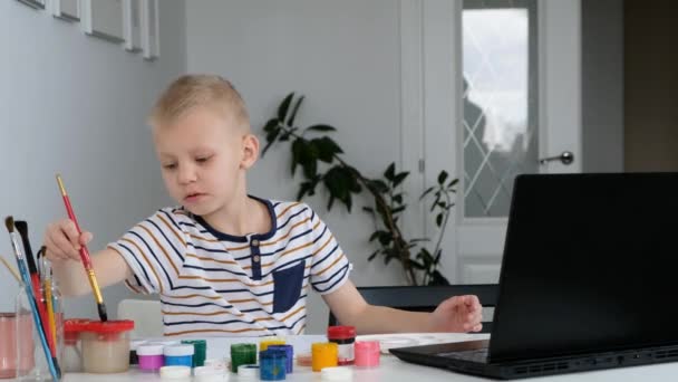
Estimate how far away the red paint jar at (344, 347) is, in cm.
208.6
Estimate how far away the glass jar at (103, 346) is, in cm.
202.8
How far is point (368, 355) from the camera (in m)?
2.050
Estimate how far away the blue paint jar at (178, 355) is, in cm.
201.7
